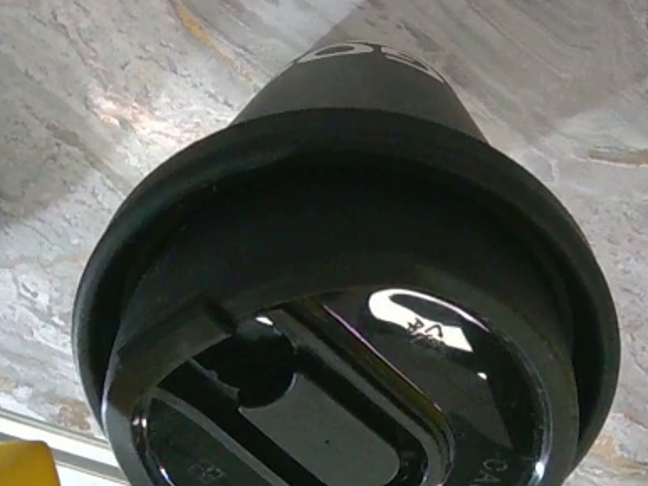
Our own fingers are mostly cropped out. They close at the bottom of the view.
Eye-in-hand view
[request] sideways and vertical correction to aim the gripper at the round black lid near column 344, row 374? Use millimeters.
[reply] 2mm left / 14mm up
